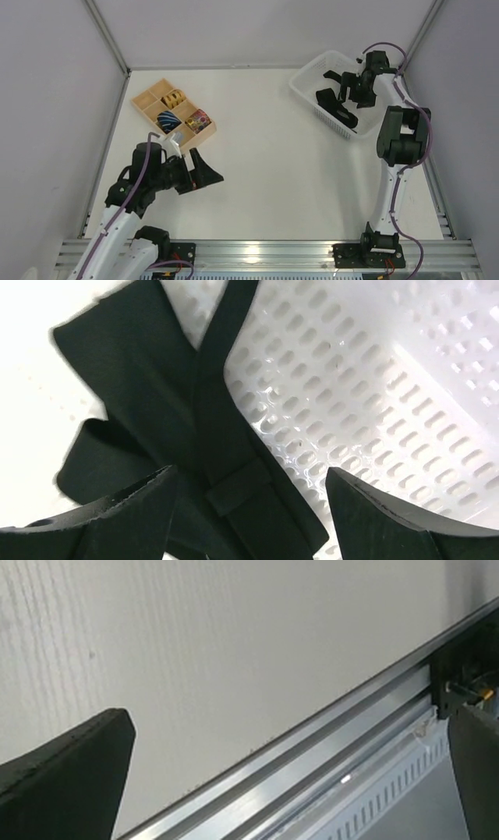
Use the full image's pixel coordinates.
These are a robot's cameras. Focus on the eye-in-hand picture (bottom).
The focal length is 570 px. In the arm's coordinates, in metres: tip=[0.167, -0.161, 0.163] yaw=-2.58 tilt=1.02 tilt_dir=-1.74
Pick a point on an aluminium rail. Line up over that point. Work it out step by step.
Aluminium rail: pixel (303, 748)
Spot straight below the gripper: (31, 646)
Error right in the image ≈ 0.186 m
Error up in the image ≈ -0.102 m
Image right, in the arm's axes = (cos(yaw), sin(yaw)) = (cos(-2.58), sin(-2.58)) = (-0.846, -0.533)
Image up, in the arm's axes = (-sin(yaw), cos(yaw)) = (0.533, -0.846)
Move = error right · image right + error up · image up = 0.186 · (-0.846, -0.533) + (-0.102) · (0.533, -0.846) = (-0.212, -0.013) m
Target = tip + move = (0.167, -0.161) + (-0.212, -0.013) = (-0.045, -0.174) m
Length of the move = √((-0.212)² + (-0.013)²) = 0.212 m
Lined up to begin with (within 0.02 m)? 0.212 ≥ 0.02, so no
